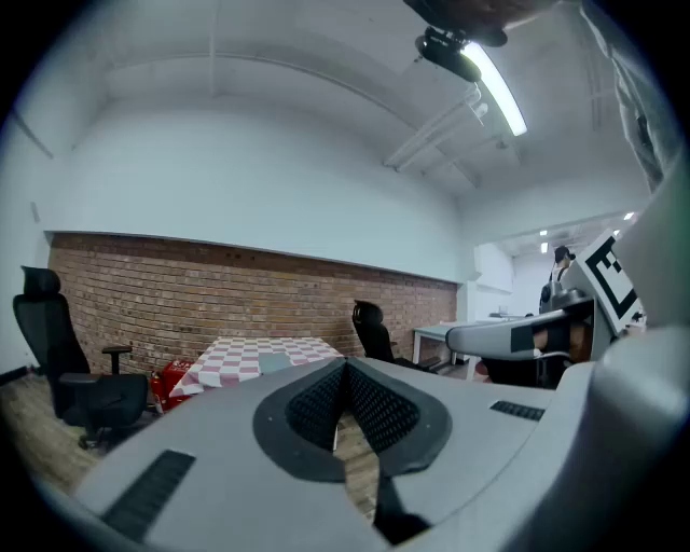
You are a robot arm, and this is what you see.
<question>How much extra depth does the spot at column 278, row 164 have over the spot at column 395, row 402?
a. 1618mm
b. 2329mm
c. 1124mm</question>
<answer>c</answer>
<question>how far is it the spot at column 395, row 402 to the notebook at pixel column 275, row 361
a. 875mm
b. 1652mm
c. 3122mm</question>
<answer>a</answer>
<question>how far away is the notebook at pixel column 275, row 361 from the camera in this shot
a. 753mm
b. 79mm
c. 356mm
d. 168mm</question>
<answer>a</answer>
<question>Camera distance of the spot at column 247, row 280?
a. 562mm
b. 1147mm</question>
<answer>b</answer>
